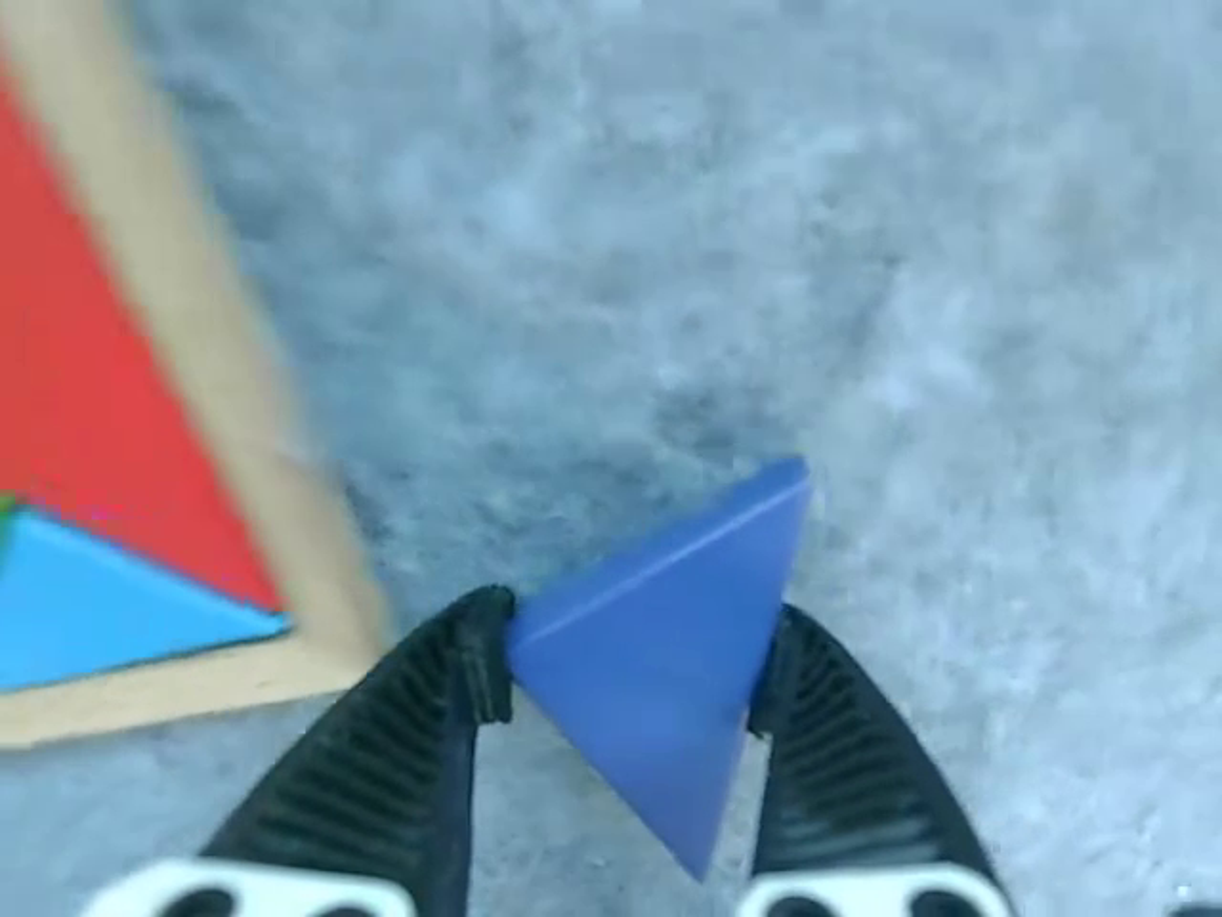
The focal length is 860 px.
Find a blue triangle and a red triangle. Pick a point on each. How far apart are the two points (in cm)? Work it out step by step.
Blue triangle: at (642, 650), depth ≈ 11.2 cm
Red triangle: at (100, 449), depth ≈ 10.5 cm
Gap in the image plane ≈ 7.1 cm
Depth gap = 11.2 − 10.5 = 0.7 cm
Distance = √(gap in the image plane² + depth gap²) = √(7.1² + 0.7²) = 7.1 cm
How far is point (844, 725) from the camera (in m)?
0.097
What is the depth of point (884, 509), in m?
0.118
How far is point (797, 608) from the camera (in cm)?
11.9
